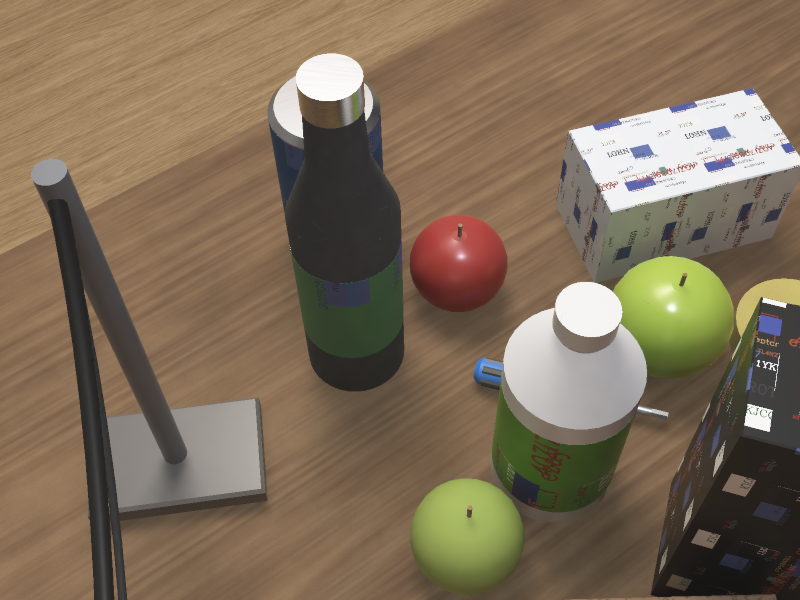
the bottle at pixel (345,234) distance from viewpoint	50.7 centimetres
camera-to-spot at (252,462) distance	58.7 centimetres
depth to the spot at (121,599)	42.1 centimetres
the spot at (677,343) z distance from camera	58.2 centimetres
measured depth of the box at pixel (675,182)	62.1 centimetres
